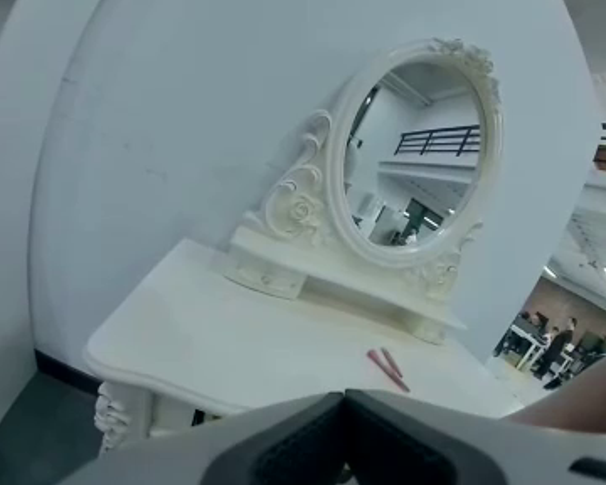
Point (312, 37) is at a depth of 22.2 in.
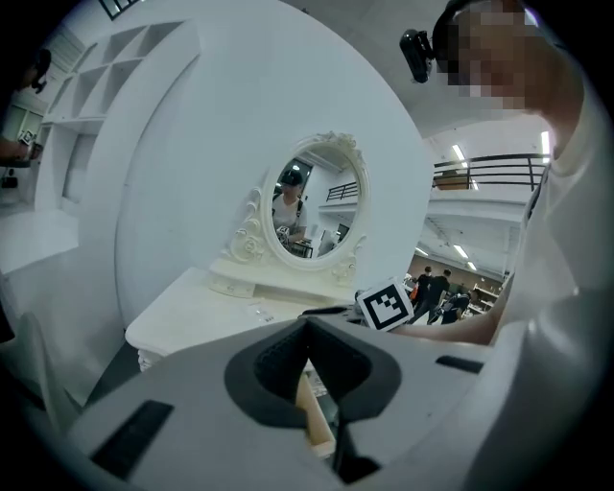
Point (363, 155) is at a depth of 27.6 in.
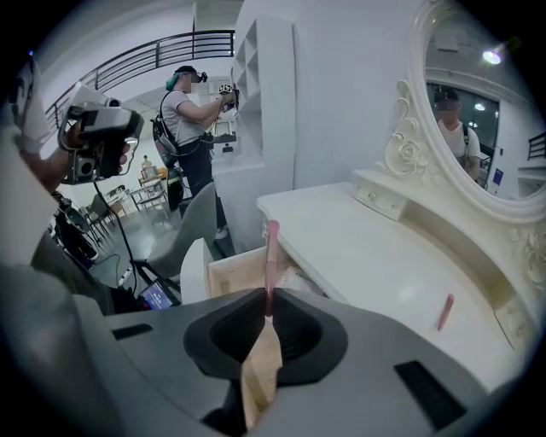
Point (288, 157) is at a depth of 35.1 in.
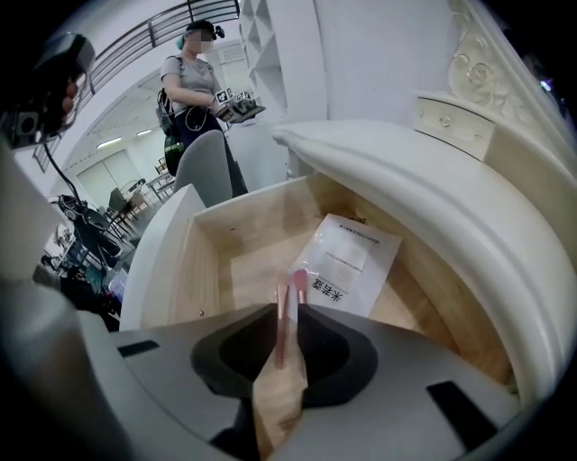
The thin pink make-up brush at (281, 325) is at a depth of 5.5 in.
